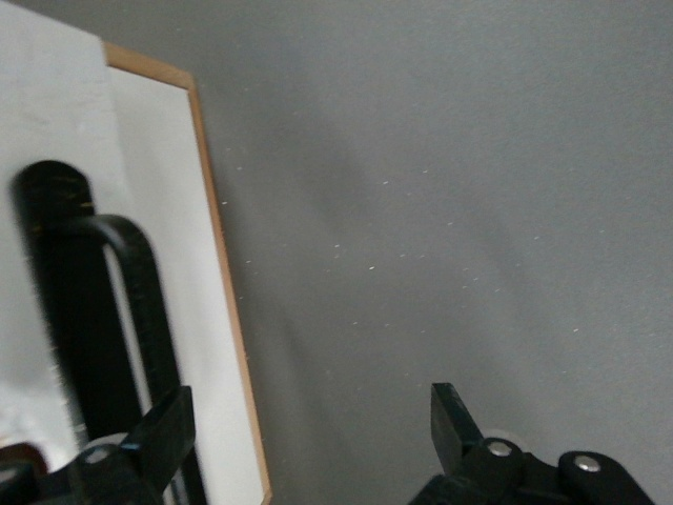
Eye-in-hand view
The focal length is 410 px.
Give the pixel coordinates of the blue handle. Blue handle not found
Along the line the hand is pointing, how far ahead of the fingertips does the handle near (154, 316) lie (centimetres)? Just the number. 1.0
